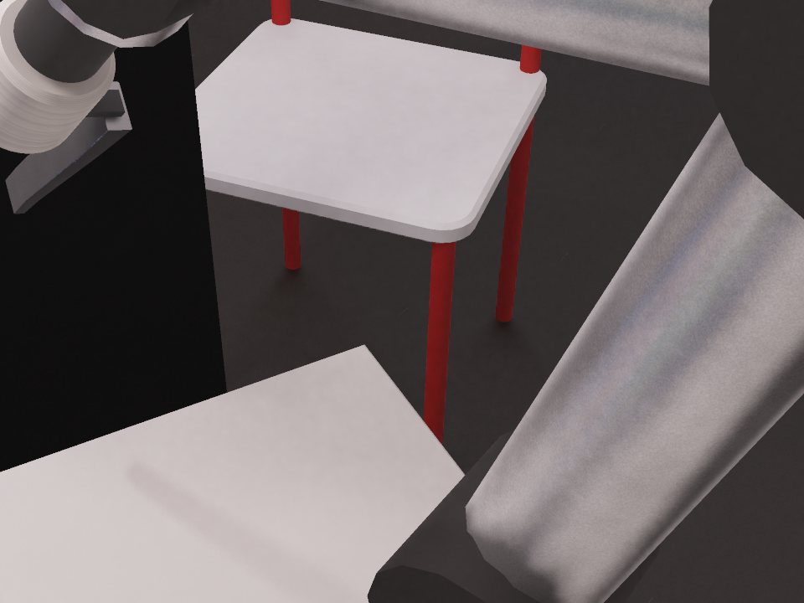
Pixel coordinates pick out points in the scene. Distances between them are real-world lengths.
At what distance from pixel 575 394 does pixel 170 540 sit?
37.1 cm

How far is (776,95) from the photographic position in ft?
0.874

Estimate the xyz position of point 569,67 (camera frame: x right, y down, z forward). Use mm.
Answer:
(372, -521, 2566)

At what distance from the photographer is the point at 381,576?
1.605 ft

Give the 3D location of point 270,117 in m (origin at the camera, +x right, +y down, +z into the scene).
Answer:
(-0.171, -0.239, 1.501)

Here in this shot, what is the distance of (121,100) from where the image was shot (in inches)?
24.09

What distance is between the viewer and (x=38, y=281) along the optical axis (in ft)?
3.560

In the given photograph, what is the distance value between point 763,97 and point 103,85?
356 millimetres

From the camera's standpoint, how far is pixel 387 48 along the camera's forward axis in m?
1.653

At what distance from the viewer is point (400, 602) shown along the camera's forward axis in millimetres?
491

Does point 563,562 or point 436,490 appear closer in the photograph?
point 563,562

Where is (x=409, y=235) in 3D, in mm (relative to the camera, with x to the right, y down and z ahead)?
(9, -77, 1351)

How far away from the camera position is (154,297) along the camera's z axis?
45.87 inches

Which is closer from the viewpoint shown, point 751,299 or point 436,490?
point 751,299

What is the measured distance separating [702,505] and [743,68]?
1.430 metres

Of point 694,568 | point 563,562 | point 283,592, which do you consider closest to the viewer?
point 563,562

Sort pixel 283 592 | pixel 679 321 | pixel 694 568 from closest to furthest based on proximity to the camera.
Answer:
pixel 679 321, pixel 283 592, pixel 694 568

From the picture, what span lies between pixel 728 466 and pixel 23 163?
0.459 meters

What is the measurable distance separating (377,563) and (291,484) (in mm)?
81

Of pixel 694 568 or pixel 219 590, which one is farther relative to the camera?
pixel 694 568

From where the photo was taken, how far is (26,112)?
52.8 cm

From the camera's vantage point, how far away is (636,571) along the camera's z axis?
509mm

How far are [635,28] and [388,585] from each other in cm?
27.6
